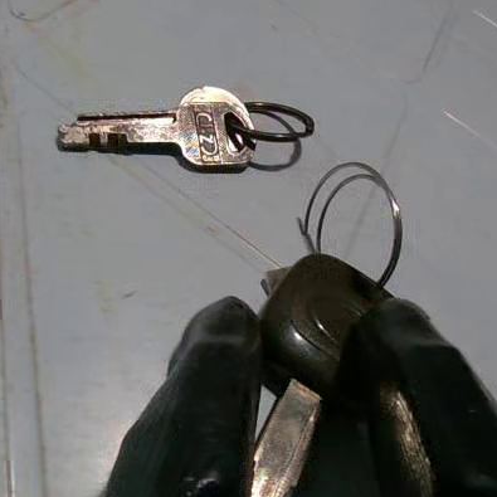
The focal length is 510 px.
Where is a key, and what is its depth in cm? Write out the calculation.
Pixel: (196, 128)
Endpoints: (59, 127), (252, 127)
Span in the image = 252 - 59 = 193 px
True span: about 4.9 cm
Distance from the camera = focal length * true span / span in the image = 510 * 4.9 / 193 = 12.9 cm
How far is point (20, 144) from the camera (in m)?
0.120
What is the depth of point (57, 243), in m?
0.110
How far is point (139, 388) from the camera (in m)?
0.099
